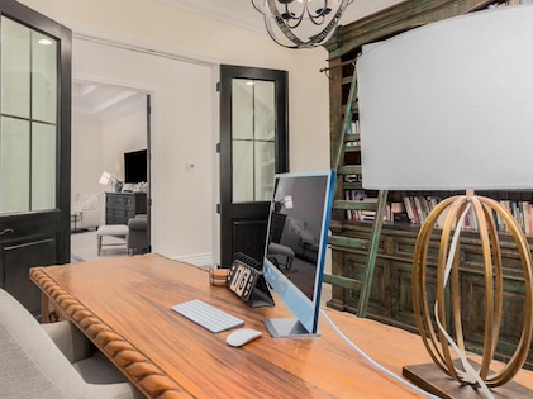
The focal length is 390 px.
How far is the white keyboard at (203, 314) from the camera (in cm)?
117.6
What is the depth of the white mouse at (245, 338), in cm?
99.4
